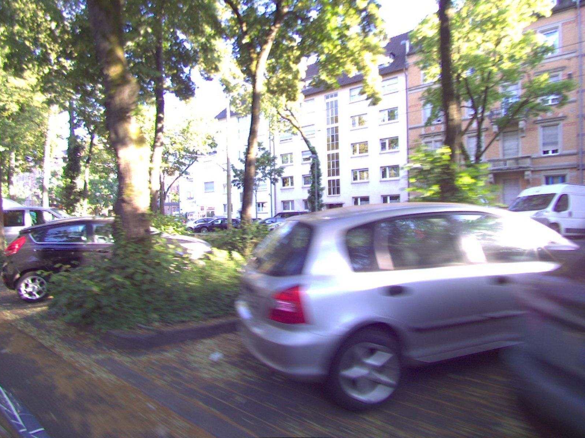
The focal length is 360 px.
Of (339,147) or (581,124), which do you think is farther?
(339,147)

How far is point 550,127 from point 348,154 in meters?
17.3

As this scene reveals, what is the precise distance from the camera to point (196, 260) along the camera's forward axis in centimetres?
560

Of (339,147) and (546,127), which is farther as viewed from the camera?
(339,147)

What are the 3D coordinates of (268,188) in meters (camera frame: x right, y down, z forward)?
(-2.97, -3.62, 45.26)

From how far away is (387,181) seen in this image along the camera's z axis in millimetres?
35467

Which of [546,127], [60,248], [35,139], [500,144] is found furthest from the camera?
[500,144]

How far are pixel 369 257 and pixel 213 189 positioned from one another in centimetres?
4942

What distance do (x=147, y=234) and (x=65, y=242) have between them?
3.90 metres

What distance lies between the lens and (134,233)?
17.4 ft

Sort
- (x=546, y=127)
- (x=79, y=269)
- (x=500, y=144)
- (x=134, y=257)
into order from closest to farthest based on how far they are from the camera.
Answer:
(x=134, y=257), (x=79, y=269), (x=546, y=127), (x=500, y=144)

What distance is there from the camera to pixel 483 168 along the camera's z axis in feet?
23.6

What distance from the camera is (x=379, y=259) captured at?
430 cm

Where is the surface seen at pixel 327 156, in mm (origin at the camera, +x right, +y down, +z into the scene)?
(3804, -6678, 40256)

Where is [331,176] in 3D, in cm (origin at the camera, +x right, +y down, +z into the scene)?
(417, -444, 3953)

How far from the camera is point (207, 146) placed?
122 feet

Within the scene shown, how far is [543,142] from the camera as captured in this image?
1083 inches

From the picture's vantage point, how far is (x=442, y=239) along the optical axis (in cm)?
319

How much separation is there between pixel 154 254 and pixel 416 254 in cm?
352

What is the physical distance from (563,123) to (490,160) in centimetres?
2545

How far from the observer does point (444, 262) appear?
3146 mm

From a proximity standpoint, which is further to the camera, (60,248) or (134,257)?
(60,248)

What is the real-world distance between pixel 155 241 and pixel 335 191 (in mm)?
34841
